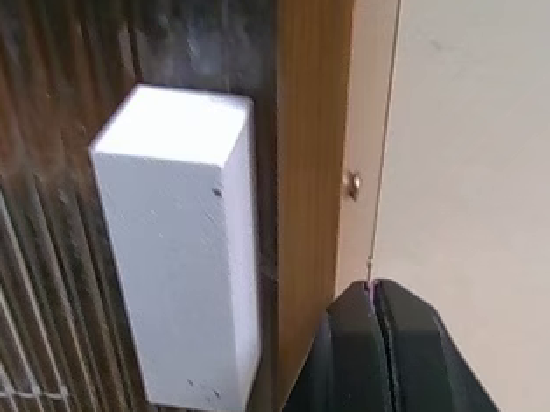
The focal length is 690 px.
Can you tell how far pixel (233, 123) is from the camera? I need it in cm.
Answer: The depth is 8.7 cm.
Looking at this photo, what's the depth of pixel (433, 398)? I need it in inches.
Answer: Maybe 2.9 in.
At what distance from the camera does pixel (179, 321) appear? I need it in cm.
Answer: Around 9.7 cm.
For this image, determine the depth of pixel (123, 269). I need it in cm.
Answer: Depth: 9.4 cm.
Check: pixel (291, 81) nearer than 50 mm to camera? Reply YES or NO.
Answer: NO
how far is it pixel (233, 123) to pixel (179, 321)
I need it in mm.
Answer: Around 29 mm, point to point.
